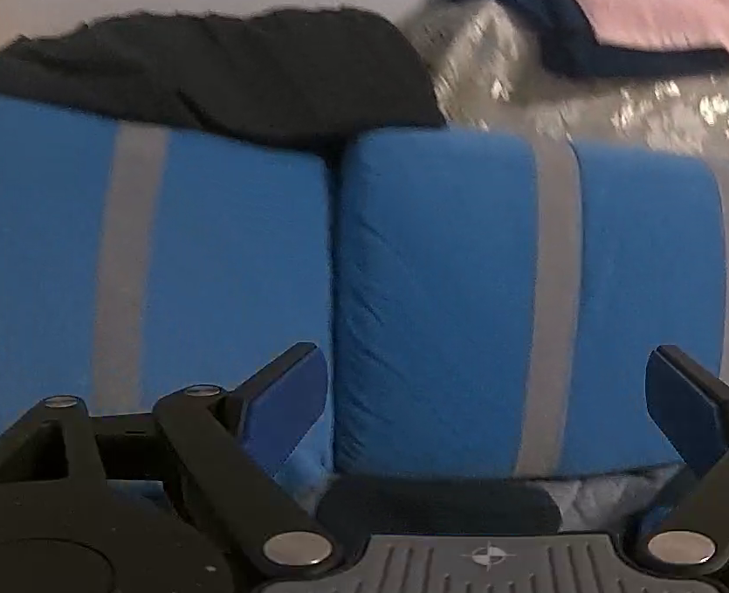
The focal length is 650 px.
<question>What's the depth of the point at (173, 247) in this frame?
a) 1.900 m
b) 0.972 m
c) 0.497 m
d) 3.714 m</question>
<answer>c) 0.497 m</answer>
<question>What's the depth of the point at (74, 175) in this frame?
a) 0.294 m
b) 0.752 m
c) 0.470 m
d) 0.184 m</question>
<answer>c) 0.470 m</answer>
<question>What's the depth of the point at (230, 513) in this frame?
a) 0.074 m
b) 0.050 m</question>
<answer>a) 0.074 m</answer>
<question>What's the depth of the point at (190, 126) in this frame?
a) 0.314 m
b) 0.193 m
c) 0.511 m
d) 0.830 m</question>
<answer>c) 0.511 m</answer>
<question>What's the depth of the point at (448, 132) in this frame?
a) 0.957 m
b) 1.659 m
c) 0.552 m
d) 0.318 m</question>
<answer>c) 0.552 m</answer>
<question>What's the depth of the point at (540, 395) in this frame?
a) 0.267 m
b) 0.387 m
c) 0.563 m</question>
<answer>c) 0.563 m</answer>
